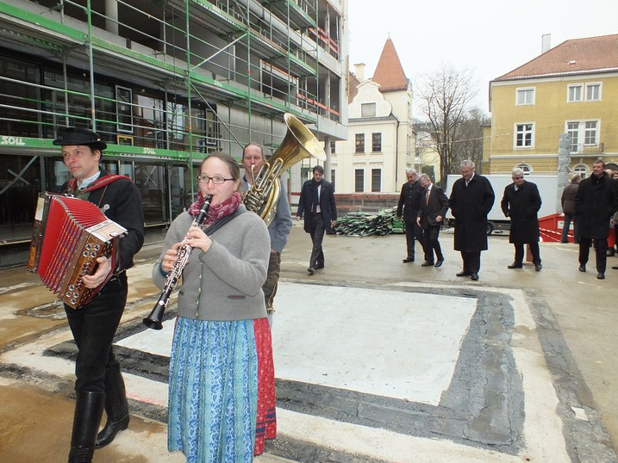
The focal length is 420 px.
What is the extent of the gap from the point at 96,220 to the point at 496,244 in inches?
437

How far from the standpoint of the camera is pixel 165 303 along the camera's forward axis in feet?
6.14

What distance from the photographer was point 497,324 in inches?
180

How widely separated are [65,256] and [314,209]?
574 centimetres

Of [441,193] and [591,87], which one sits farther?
[591,87]

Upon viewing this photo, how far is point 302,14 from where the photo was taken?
18.1 meters

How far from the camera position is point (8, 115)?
8.80 meters

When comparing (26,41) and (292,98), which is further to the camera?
(292,98)

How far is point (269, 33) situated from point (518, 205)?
13.3 metres

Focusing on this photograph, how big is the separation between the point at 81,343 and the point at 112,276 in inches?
16.6

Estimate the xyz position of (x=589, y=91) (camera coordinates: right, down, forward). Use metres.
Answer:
(22.06, -11.05, 33.44)

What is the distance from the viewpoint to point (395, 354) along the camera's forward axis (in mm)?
3737

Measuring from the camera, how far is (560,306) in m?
5.38

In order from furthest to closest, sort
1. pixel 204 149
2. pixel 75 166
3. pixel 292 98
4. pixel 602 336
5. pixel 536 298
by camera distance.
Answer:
pixel 292 98
pixel 204 149
pixel 536 298
pixel 602 336
pixel 75 166

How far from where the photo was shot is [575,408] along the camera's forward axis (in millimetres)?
2890

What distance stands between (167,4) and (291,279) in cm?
870

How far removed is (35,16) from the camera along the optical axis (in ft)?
23.0

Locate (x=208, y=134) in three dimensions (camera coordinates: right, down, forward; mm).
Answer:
(-3456, -3319, 14187)

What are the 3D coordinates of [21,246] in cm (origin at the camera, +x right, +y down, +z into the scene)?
(-587, 31, 837)

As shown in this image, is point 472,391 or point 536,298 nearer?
point 472,391

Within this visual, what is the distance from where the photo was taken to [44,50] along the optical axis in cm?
862

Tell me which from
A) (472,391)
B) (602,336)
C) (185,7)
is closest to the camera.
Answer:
(472,391)

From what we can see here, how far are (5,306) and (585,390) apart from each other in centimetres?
637
